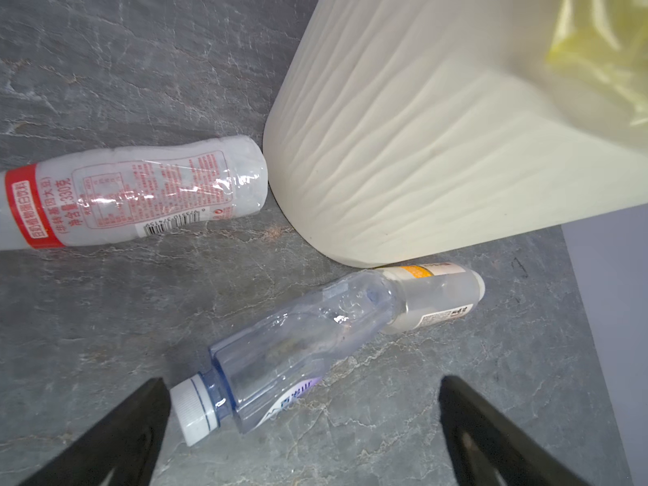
Robot self-check: advance 12 centimetres in gripper direction; still short of the blue-labelled bottle at (275, 358)? (yes/no) Answer: No
Sideways, where's the red label at (24, 199) compared to the fingertips in cm? Count right as positive. Answer: -14.1
What lateral offset separates the blue-labelled bottle at (275, 358) from the gripper's fingertips in cm? Use signs: + is right. Answer: -1.3
The red label at (24, 199) is how far from the camera in cm? Answer: 14.2
vertical offset of the red label at (24, 199) from the tool axis in the gripper frame in cm? Count down as positive. Answer: -4.1
